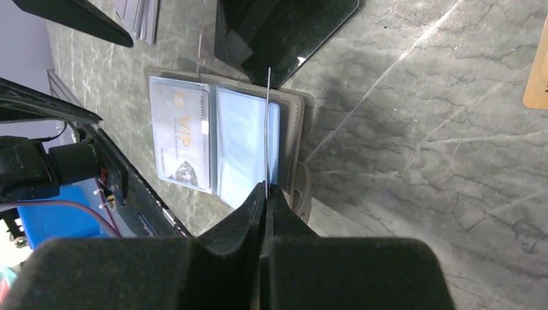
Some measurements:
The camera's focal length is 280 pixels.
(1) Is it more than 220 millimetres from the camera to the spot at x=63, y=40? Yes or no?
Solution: yes
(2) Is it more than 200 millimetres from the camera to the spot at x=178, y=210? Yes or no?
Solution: yes
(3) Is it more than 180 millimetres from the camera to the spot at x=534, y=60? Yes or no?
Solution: no
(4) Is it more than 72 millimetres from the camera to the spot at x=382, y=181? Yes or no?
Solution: yes
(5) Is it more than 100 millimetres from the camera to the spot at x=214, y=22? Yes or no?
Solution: yes
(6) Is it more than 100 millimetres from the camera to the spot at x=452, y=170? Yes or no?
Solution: yes
